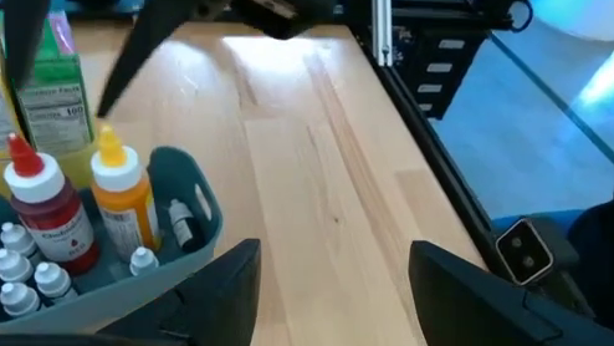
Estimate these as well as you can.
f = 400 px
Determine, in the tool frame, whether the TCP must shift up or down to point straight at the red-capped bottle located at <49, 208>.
It's down in the gripper's frame.
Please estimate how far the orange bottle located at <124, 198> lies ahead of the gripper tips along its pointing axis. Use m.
0.137 metres ahead.
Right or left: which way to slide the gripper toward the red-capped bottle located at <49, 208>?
The red-capped bottle located at <49, 208>? left.
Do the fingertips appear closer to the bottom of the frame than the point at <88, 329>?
No.
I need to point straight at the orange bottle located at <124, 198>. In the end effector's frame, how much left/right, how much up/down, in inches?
It's 4.7 inches to the left and 1.5 inches down in the gripper's frame.
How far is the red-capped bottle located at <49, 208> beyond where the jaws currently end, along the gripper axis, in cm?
Around 12.2 centimetres forward.
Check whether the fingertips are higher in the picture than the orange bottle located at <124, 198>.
No.
